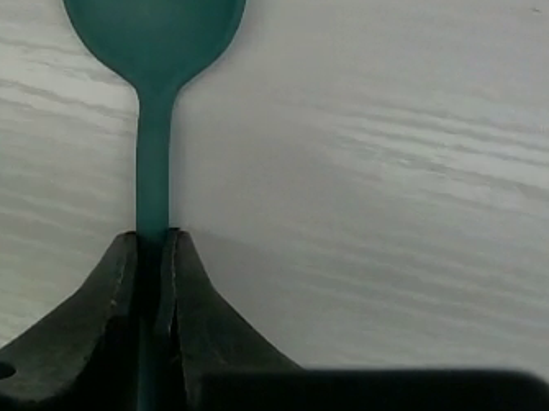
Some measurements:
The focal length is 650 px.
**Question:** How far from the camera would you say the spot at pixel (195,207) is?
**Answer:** Roughly 15.2 centimetres from the viewpoint.

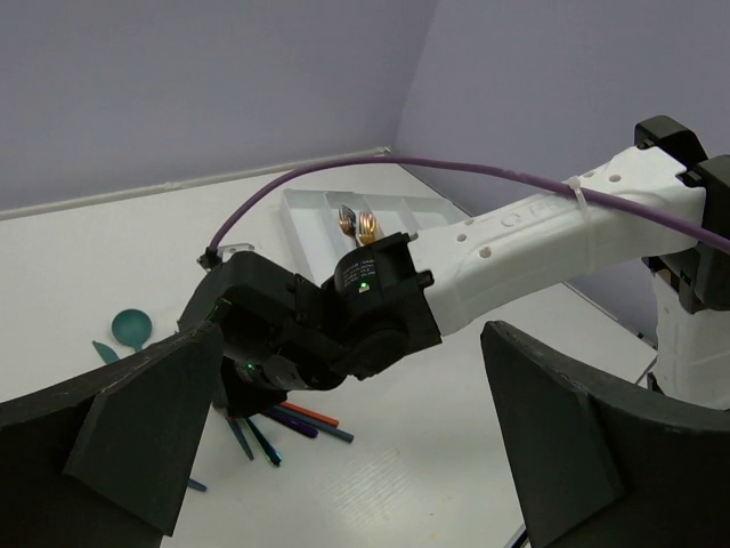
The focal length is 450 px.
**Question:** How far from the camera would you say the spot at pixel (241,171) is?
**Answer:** Roughly 86.3 centimetres from the viewpoint.

